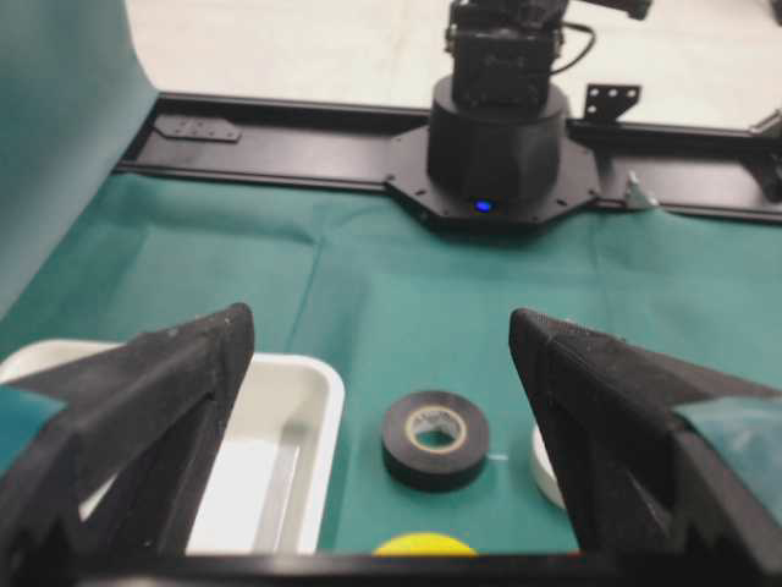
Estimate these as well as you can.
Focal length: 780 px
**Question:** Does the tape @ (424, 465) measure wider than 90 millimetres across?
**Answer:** no

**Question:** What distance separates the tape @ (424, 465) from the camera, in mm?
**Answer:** 457 millimetres

